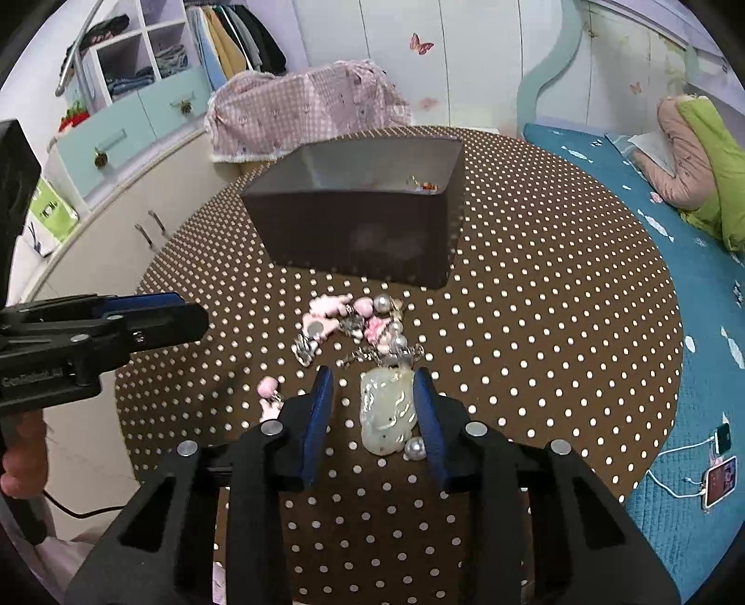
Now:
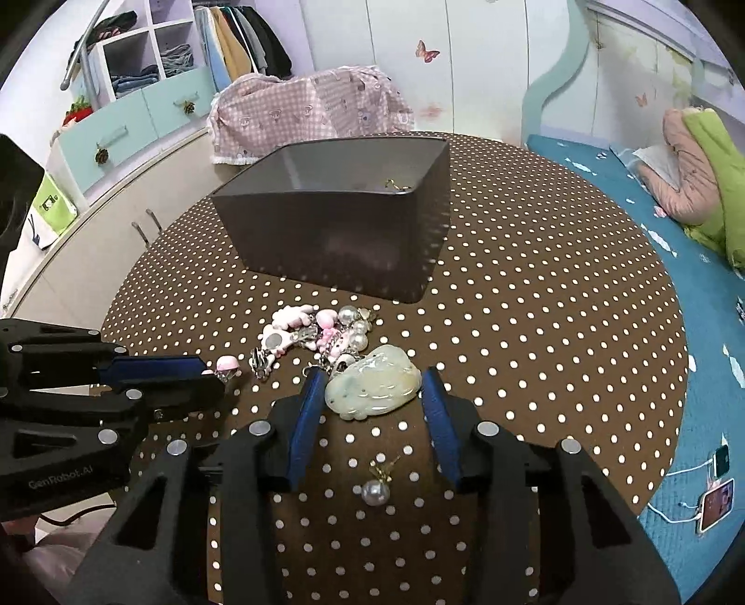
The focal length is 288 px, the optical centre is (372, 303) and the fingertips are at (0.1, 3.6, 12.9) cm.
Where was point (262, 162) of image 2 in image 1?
[282, 161]
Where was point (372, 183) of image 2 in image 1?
[395, 181]
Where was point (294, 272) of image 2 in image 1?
[324, 265]
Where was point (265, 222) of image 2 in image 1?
[294, 219]
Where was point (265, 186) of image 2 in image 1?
[287, 184]
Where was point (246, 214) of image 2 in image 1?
[275, 212]
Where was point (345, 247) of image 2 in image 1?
[374, 242]
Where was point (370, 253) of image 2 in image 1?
[398, 246]
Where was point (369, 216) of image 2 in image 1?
[400, 213]
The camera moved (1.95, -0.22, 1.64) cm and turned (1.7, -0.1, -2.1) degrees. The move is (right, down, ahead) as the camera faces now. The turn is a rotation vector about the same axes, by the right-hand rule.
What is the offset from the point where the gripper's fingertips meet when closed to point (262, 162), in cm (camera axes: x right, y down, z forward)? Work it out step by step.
In image 1: (282, 161)
Lens distortion: too large to triangulate
Depth by eye ≈ 20.0 cm
Right of the camera ≈ -8.8 cm
Down from the camera ≈ -11.4 cm
Offset = (right, down, depth) - fingertips = (-8.8, -11.4, 20.0) - (0.1, 3.6, 12.9) = (-8.9, -15.0, 7.1) cm
Between the fingers? no
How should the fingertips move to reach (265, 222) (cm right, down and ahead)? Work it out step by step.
In image 1: (294, 219)
Lens distortion: too large to triangulate
Depth by eye ≈ 16.2 cm
Right of the camera ≈ -6.5 cm
Down from the camera ≈ -4.9 cm
Offset = (right, down, depth) - fingertips = (-6.5, -4.9, 16.2) - (0.1, 3.6, 12.9) = (-6.6, -8.5, 3.3) cm
Between the fingers? no
